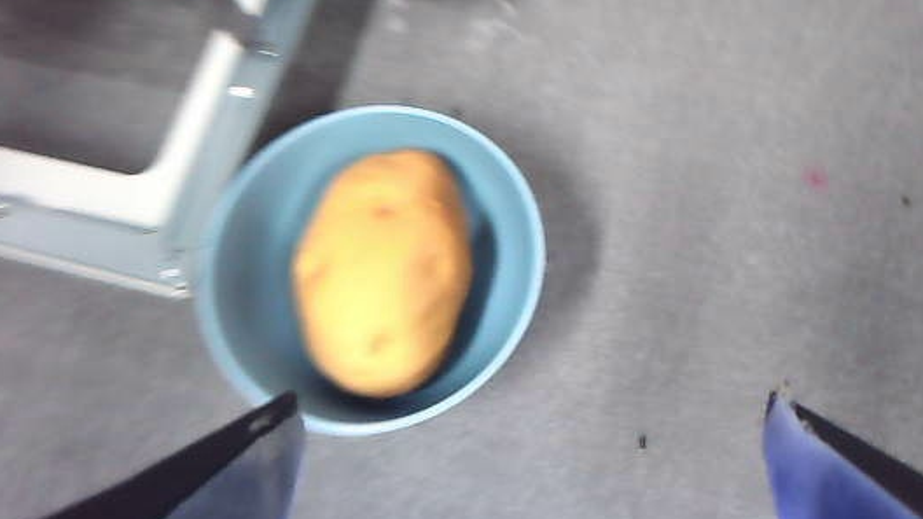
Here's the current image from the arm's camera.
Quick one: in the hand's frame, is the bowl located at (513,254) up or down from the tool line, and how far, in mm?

35 millimetres down.

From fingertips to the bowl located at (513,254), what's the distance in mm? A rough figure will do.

174 millimetres.

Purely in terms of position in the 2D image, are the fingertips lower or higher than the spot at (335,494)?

Higher.

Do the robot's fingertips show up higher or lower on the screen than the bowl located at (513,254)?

Lower.

